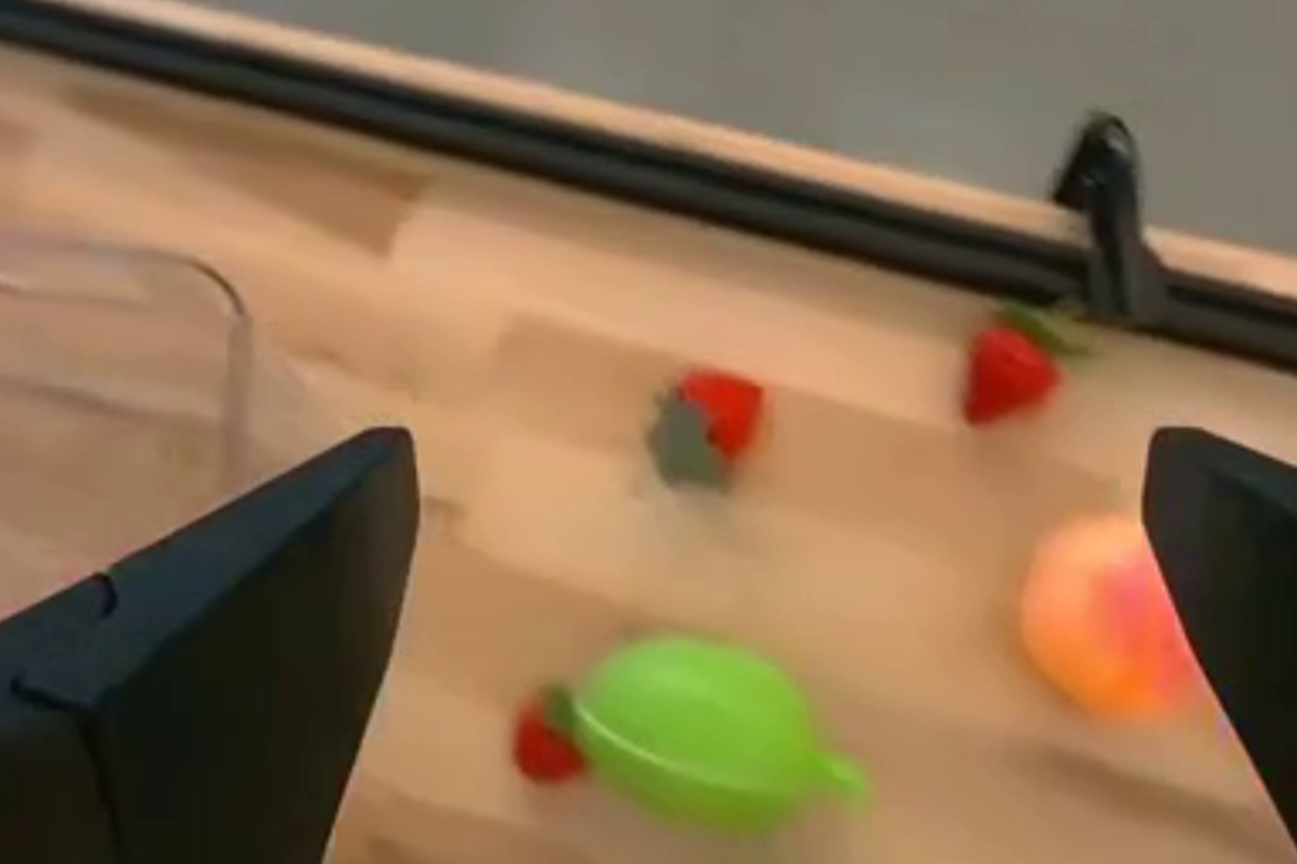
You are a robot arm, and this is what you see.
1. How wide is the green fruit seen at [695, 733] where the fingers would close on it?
4.6 centimetres.
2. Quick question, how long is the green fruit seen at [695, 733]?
8.2 centimetres.
